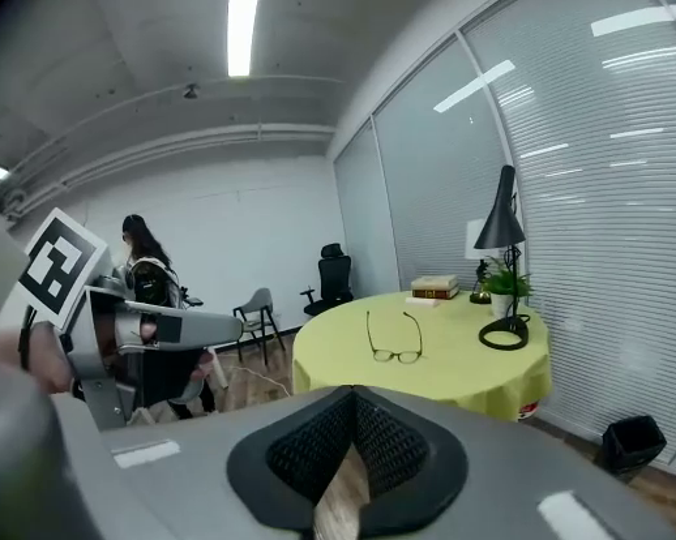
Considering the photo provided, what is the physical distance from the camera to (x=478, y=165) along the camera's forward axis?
919mm

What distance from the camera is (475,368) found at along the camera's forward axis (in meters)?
0.368

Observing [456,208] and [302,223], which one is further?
[302,223]

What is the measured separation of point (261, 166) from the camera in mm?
2644

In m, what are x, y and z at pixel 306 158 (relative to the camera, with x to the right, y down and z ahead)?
(-0.506, -1.717, 2.838)

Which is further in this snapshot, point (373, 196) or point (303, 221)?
point (303, 221)

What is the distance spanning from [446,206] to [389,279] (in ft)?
3.210

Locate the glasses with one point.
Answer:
(394, 355)

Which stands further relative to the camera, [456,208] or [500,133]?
[456,208]

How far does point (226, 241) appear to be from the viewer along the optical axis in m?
2.491

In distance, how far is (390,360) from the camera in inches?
19.45

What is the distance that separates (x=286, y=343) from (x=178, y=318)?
2593 mm

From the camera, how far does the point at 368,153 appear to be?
1933 millimetres

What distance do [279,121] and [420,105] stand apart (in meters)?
2.201

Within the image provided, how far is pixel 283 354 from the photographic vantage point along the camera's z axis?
220.0cm

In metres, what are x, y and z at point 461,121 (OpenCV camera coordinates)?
(0.738, -0.936, 0.936)

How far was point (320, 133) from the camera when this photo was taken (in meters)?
2.539

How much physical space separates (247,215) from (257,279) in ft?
2.919
